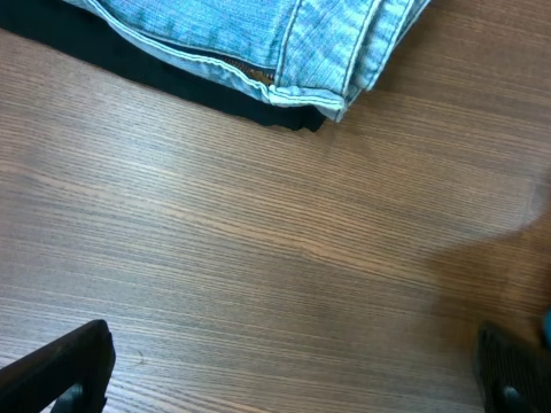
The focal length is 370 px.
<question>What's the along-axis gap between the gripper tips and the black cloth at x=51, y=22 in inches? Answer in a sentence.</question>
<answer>Counting only the direction the gripper points, the black cloth at x=51, y=22 is ahead of the jaw tips by 8 inches.</answer>
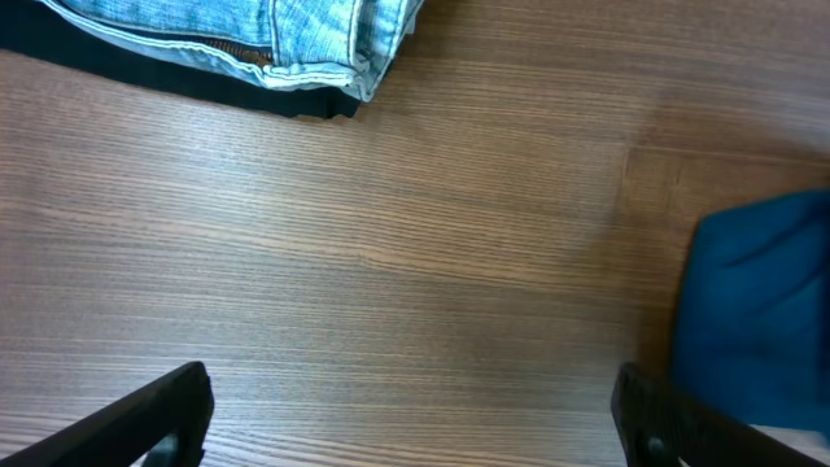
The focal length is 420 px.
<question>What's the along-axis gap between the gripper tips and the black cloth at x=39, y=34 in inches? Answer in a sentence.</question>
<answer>Counting only the direction the gripper points, the black cloth at x=39, y=34 is ahead of the jaw tips by 7 inches.</answer>
